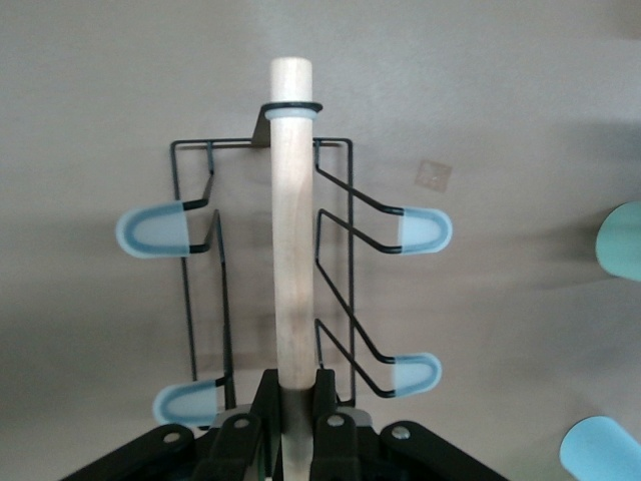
<question>Please tell me the depth of the bar near x=294, y=220 as seen from the camera. In inches, please. Leave out the unit.</question>
<answer>5.1</answer>
<question>Give an estimate of the distance between the bar near x=294, y=220 and the point at x=231, y=85. In inches, please. Leave out the unit.</question>
<answer>8.2</answer>
<question>Tell me whether the point at x=250, y=142 is closer to the camera than the point at x=613, y=134.</question>
<answer>Yes</answer>
<question>Estimate the camera's range to the point at x=89, y=153. In inches, please. Leave out the unit.</question>
<answer>11.4</answer>
<question>What depth would a depth sensor at the camera report for the point at x=231, y=85 in inches? Leave out the unit.</question>
<answer>11.5</answer>
<question>What's the camera depth reading for the point at x=277, y=245 in inches? Leave out the unit.</question>
<answer>5.2</answer>
